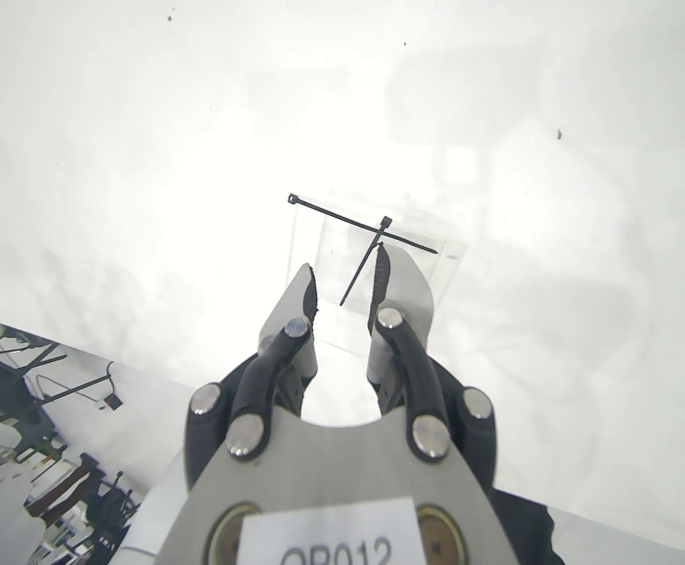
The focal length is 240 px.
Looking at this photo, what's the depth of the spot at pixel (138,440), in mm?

About 1905 millimeters

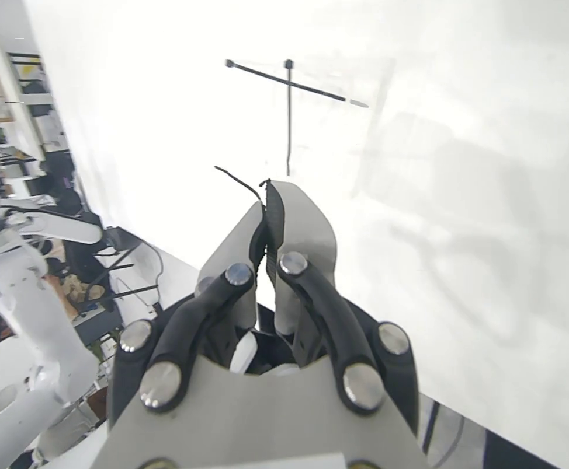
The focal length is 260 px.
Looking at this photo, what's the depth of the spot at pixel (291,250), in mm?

About 98 millimeters

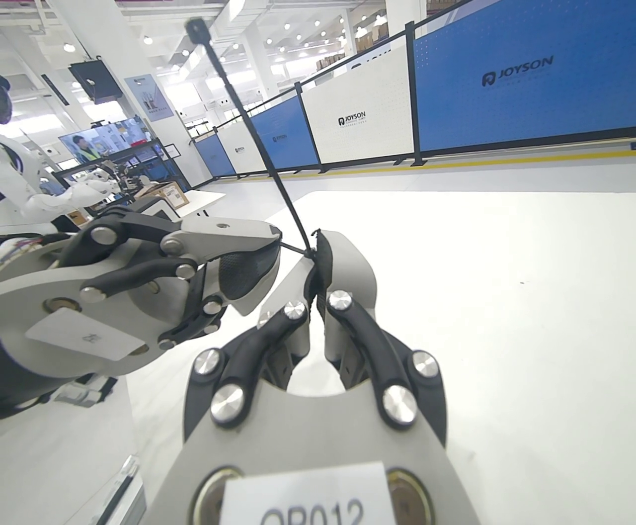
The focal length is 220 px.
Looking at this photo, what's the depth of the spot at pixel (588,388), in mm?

About 162 millimeters

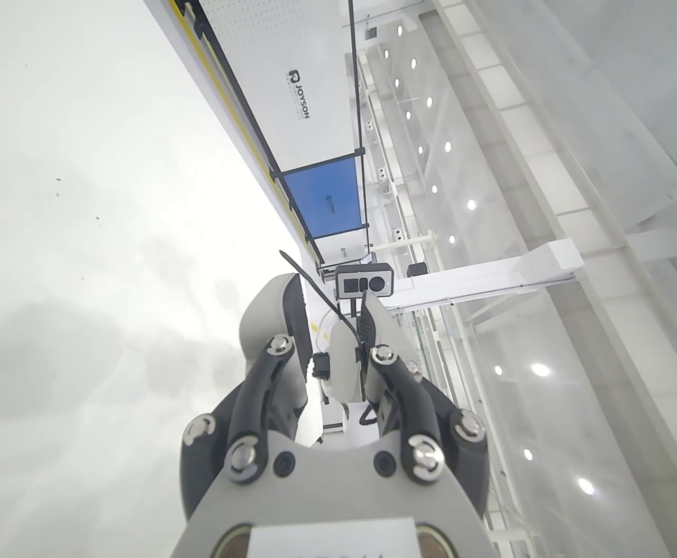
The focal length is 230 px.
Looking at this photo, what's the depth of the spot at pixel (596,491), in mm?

About 2637 millimeters

